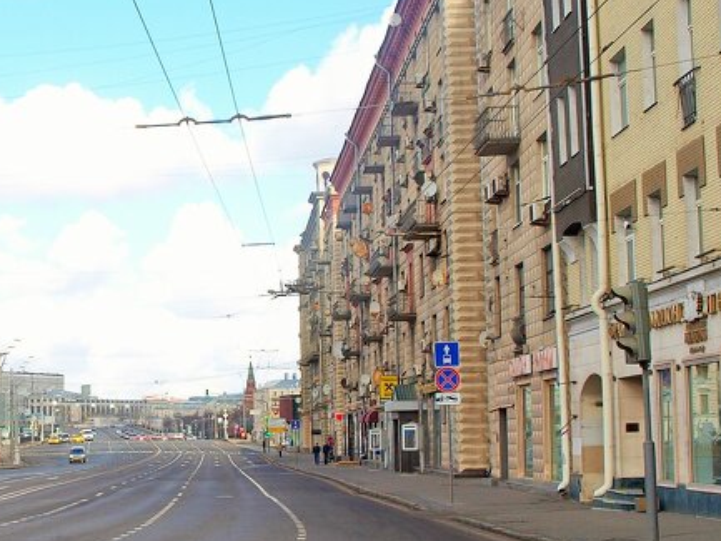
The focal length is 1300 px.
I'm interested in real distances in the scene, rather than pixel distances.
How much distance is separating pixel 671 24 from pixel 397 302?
37.8 metres

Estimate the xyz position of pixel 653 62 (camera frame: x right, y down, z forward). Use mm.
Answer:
(5618, -4016, 26384)

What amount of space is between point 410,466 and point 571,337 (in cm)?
2418

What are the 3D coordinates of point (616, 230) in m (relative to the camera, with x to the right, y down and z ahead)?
(5.46, -0.83, 28.99)

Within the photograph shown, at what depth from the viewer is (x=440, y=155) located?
4942 cm

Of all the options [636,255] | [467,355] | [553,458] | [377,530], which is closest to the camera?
[377,530]

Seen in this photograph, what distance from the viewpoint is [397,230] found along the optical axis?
5469 cm

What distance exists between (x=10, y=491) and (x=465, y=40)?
22.6 metres

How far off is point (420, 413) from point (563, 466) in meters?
23.7

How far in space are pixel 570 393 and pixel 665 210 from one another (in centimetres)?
796

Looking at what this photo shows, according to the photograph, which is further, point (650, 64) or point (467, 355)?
point (467, 355)

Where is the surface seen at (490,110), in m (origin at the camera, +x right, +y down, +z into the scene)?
(3.87, -4.83, 40.59)

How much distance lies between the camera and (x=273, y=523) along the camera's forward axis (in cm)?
2472

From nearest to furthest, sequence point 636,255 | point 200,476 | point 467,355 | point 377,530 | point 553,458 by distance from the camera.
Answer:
1. point 377,530
2. point 636,255
3. point 553,458
4. point 467,355
5. point 200,476

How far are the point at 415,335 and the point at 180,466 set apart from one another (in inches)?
992

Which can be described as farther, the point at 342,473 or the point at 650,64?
the point at 342,473

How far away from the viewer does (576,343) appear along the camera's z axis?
32.4 m

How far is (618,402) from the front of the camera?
29.2 m

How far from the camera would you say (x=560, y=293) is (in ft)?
107

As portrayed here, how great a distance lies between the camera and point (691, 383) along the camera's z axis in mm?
25297

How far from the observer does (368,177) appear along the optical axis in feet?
246

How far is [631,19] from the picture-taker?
2757 centimetres
